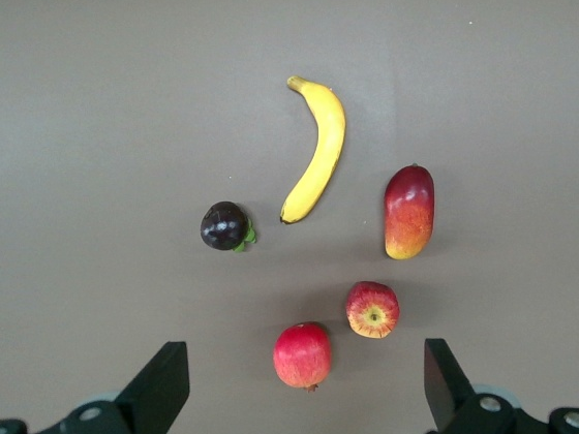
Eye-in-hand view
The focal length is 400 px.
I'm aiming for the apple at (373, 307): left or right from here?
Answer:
right
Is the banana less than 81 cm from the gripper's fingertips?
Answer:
yes
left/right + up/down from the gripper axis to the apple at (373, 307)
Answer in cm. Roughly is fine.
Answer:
right 6 cm, down 10 cm
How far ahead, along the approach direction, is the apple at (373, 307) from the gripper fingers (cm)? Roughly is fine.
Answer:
32 cm
